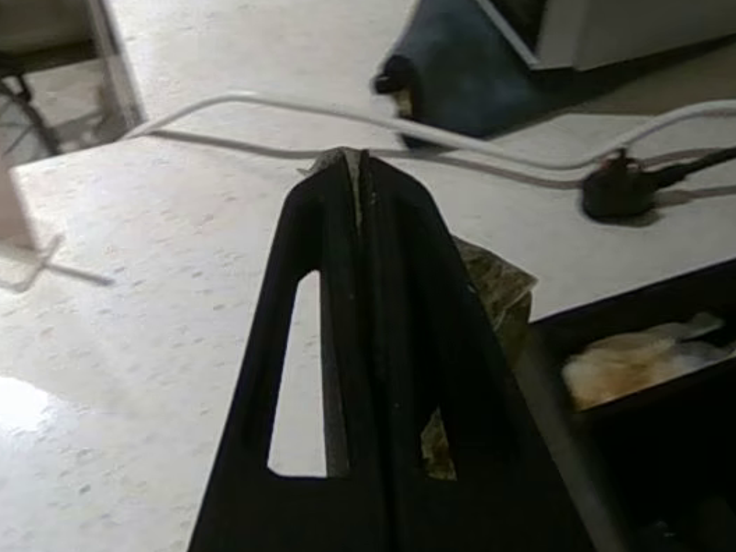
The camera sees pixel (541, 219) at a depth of 50.8 centimetres.
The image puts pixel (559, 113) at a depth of 56.3 centimetres.
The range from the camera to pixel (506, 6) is 55.1 centimetres.
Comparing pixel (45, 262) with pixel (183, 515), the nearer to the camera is pixel (183, 515).
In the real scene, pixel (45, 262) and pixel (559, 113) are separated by 32.0 centimetres, point to point.
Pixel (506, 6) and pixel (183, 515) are 35.4 centimetres apart.
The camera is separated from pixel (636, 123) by 56.2 centimetres.
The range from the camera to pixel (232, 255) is 48.0 centimetres.
